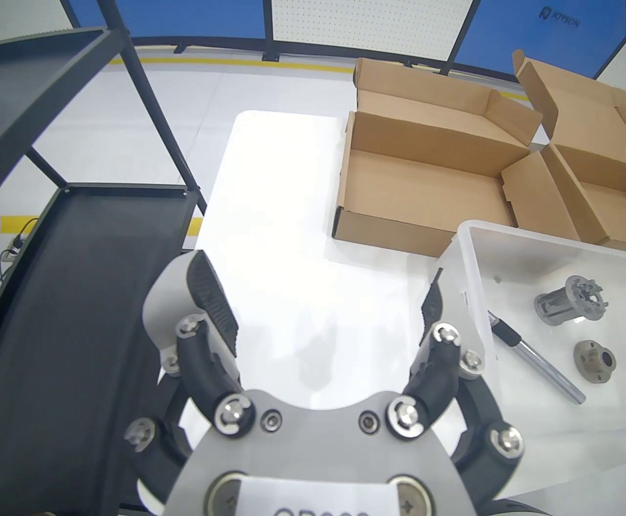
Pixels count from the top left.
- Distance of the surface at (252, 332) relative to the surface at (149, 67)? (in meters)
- 2.57 m
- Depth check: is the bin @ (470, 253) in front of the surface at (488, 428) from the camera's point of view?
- no
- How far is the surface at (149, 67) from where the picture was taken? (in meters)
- Approximately 1.79 m.
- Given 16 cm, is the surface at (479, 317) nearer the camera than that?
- no
